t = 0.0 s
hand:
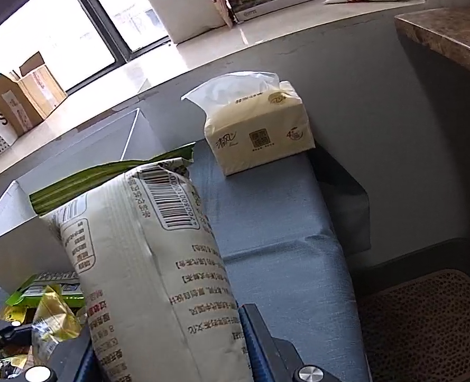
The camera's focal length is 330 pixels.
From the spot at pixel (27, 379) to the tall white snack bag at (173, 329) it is 4.0 centimetres.
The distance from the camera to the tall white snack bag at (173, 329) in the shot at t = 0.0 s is 7.4 centimetres.
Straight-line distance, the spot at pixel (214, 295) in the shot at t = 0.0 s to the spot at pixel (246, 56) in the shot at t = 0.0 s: 47.9 centimetres.
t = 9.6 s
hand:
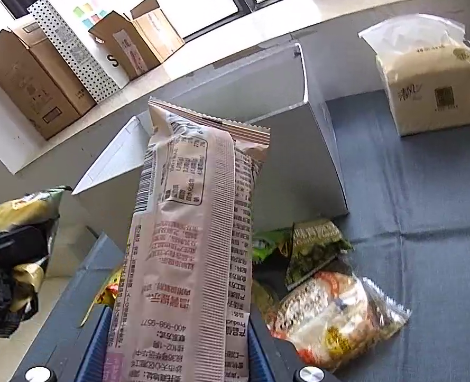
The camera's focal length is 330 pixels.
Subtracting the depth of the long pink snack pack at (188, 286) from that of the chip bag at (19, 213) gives 8.0 centimetres.
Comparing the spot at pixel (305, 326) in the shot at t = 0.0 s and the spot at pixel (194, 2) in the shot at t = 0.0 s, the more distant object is the spot at pixel (194, 2) in the shot at t = 0.0 s.
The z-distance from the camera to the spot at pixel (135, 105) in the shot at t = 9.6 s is 59.6 centimetres.
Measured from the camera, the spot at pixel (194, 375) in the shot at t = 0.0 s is 6.8 centimetres away.
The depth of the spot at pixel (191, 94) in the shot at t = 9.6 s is 46.3 centimetres.
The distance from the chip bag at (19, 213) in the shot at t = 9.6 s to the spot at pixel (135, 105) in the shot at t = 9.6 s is 46.0 centimetres.
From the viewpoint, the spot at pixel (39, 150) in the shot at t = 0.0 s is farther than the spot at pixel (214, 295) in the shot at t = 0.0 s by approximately 48.6 centimetres.
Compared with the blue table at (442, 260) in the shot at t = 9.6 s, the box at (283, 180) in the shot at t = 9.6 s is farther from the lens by 7.5 centimetres.
